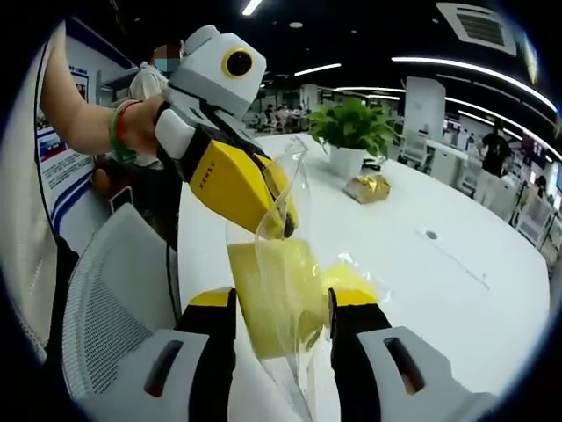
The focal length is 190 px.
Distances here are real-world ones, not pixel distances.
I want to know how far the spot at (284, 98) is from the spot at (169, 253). 585.4cm
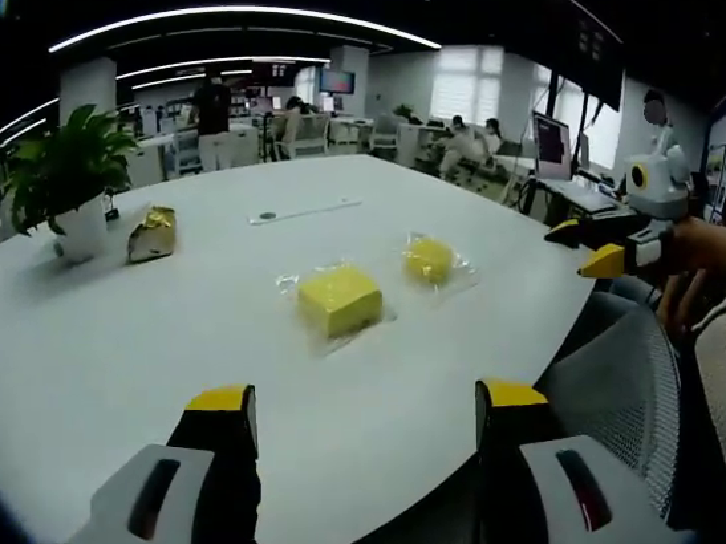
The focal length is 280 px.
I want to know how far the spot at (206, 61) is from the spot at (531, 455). 663.6cm
